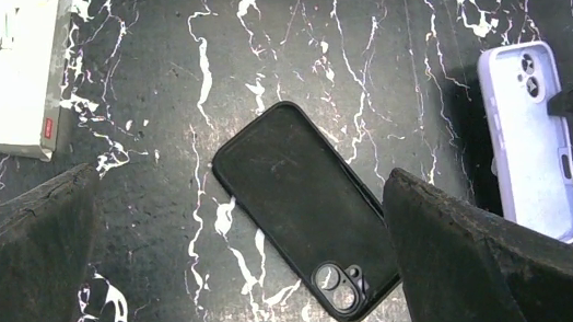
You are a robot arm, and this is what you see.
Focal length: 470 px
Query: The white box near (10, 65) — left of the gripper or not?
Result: Yes.
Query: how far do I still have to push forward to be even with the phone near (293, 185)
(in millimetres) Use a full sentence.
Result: The forward offset of the phone near (293, 185) from the gripper's fingertips along the approach axis is 96 mm.
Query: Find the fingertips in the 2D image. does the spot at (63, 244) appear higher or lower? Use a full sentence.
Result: In the 2D image, the spot at (63, 244) appears lower than the fingertips.
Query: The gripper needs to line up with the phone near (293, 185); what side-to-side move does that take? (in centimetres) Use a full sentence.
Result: The left/right gap between the gripper fingers and the phone near (293, 185) measures 3 cm to the right.
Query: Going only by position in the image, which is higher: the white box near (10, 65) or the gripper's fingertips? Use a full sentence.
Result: In the image, the white box near (10, 65) appears higher than the gripper's fingertips.
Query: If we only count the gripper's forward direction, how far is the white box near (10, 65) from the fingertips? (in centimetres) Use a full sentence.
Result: Moving straight along its axis, the tool tip reaches the level of the white box near (10, 65) after 13 cm.
